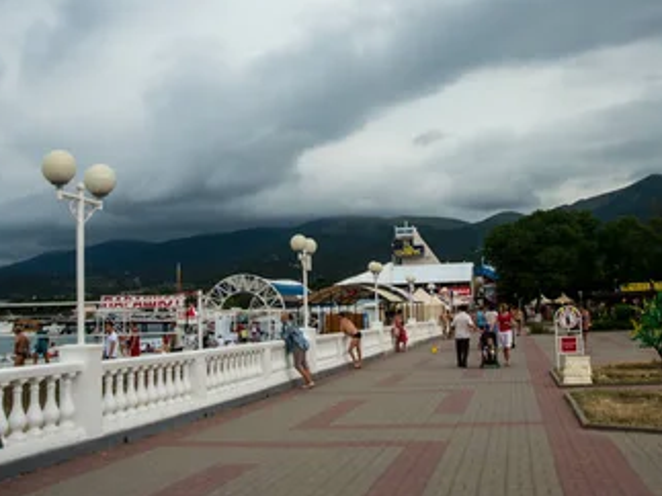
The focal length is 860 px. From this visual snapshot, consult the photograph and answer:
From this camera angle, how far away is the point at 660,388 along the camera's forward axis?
15.6 metres

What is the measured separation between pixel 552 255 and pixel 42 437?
72.0 m

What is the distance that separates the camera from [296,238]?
2307 cm

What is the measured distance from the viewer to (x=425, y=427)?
11.9 metres

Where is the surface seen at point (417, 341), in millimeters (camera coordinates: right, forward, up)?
(4392, 44077, -4720)

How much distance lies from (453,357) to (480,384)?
35.7 feet

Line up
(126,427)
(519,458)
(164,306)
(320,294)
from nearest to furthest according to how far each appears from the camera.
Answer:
(519,458) < (126,427) < (320,294) < (164,306)

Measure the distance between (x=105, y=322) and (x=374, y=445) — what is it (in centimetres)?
5953

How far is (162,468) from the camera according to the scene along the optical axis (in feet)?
30.8

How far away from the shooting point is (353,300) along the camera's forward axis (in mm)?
41255

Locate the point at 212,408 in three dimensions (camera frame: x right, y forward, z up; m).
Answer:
(-1.94, 14.40, -2.63)

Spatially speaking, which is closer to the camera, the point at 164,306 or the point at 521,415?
the point at 521,415

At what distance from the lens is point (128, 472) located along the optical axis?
9165mm

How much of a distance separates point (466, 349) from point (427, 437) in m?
13.1

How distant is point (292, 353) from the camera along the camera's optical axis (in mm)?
19079

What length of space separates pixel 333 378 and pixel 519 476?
1407 cm

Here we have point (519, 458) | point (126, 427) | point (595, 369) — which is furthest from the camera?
point (595, 369)

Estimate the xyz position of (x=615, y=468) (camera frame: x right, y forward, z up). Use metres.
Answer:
(2.74, 8.37, -2.11)

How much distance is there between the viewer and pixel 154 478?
28.7ft

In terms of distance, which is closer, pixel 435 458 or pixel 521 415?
pixel 435 458

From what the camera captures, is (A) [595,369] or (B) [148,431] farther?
(A) [595,369]

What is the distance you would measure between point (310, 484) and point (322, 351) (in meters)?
14.8

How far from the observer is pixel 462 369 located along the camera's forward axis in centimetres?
2300
